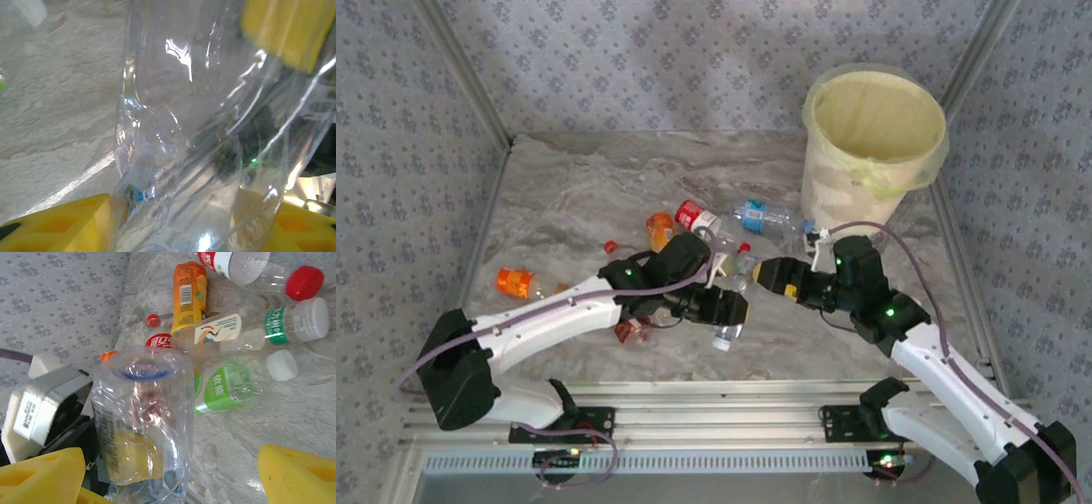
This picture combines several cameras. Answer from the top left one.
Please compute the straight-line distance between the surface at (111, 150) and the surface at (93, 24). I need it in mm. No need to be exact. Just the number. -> 135
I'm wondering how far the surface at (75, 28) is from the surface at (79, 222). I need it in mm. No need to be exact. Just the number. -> 196
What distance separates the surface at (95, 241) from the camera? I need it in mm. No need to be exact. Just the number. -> 72
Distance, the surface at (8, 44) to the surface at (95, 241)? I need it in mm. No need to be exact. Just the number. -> 182
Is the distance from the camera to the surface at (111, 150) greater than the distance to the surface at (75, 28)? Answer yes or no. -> yes
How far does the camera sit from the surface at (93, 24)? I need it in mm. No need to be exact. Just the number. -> 211
